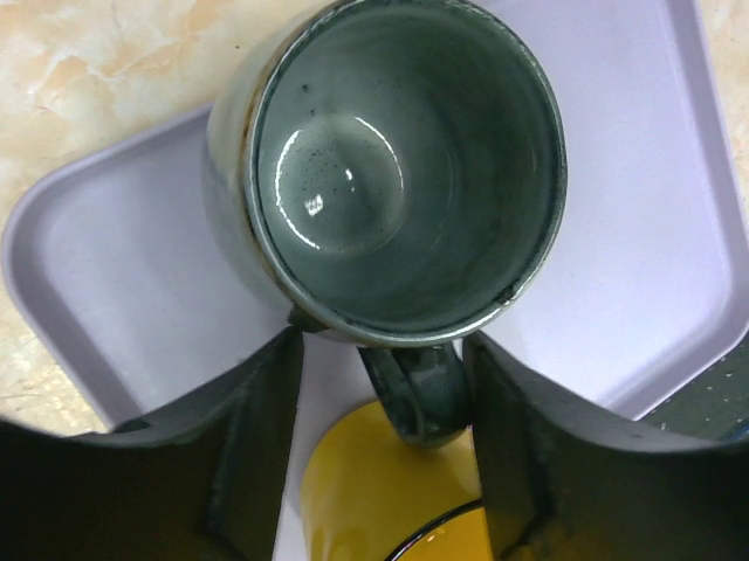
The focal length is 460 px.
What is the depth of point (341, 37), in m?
0.107
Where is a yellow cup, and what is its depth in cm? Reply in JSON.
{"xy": [383, 499], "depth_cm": 13.5}
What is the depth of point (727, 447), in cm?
3.8
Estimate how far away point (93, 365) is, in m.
0.162
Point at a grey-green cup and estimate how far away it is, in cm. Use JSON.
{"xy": [386, 166], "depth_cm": 17.8}
